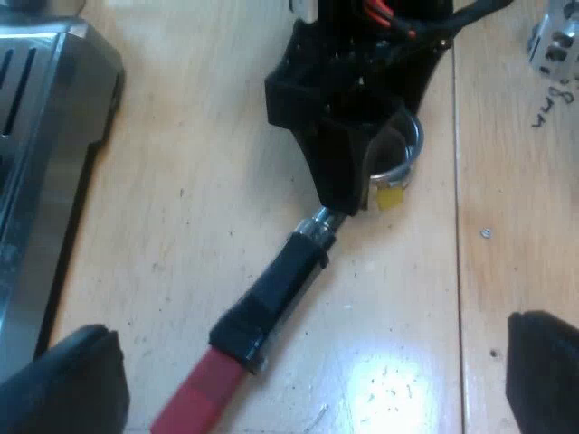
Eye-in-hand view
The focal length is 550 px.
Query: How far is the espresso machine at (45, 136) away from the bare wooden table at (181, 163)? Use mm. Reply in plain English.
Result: distance from the espresso machine at (45, 136) to the bare wooden table at (181, 163) is roughly 84 millimetres
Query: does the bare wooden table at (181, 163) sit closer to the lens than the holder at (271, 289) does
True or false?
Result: false
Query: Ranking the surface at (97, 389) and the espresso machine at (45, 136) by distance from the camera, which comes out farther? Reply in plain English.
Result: Of the pair the surface at (97, 389) and the espresso machine at (45, 136), the one farther out is the espresso machine at (45, 136).
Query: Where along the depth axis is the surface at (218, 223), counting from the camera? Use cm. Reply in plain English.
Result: The surface at (218, 223) appears at a camera distance of 34.6 centimetres.
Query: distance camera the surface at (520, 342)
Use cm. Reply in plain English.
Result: Relative to the camera, the surface at (520, 342) sits at a depth of 11.2 centimetres.
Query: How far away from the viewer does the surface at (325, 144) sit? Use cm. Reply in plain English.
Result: The depth of the surface at (325, 144) is 24.9 centimetres.
